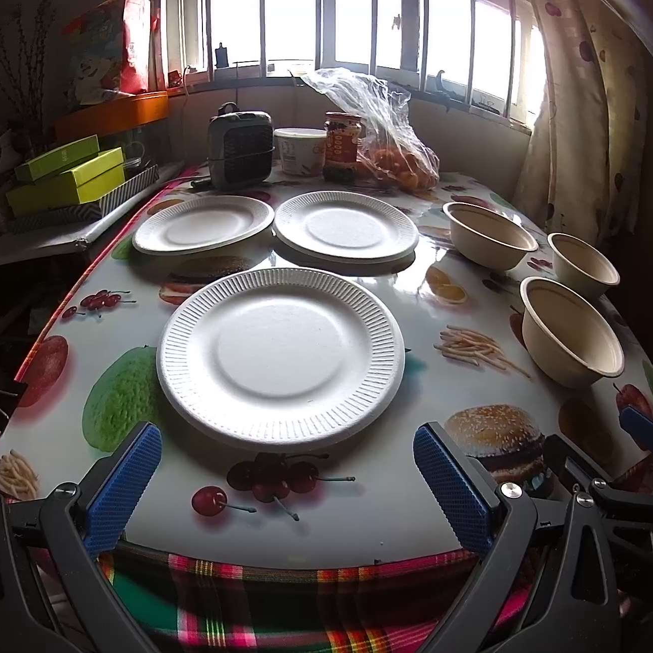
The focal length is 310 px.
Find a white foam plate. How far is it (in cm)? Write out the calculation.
Pixel: (271, 359)
Opposite edges: (156, 359), (404, 359)
Apparent size = 404 - 156 = 248 px
True size ~ 16.9 cm
Depth = focal length * true size / apparent size = 310 * 16.9 / 248 = 21.1 cm
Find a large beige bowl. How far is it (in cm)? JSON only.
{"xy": [488, 239], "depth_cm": 25.9}
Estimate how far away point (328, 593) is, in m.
0.115
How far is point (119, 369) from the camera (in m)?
0.211
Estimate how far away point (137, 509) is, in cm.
13.9
